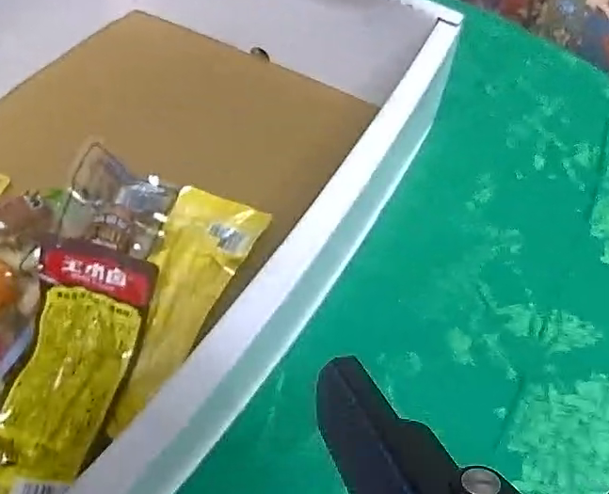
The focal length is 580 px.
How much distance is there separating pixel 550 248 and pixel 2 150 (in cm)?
40.3

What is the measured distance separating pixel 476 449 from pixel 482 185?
0.644ft

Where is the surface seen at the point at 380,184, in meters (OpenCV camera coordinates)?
(0.047, -0.036, 0.349)

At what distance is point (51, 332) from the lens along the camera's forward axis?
266 mm

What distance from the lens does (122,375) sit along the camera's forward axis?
0.279 metres

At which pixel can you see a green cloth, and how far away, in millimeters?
[554, 337], 352 millimeters

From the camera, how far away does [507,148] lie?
1.480ft

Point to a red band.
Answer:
[96, 272]

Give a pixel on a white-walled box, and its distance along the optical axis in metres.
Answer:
(357,196), 0.274 metres

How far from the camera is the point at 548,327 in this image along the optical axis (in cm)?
35.6

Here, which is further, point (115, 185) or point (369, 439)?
point (115, 185)

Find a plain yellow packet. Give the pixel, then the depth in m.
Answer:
[197,271], 0.324 m

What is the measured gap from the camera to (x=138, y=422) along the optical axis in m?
0.195

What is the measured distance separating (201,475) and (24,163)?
0.248m

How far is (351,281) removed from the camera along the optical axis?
1.171 ft

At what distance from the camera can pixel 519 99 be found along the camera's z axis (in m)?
0.493

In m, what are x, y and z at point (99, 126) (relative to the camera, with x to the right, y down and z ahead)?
(-0.149, -0.089, 0.401)

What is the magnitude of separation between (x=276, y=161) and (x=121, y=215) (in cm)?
11.5

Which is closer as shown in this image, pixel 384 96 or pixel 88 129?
pixel 88 129

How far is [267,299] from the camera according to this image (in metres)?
0.235

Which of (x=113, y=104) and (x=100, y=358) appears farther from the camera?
(x=113, y=104)
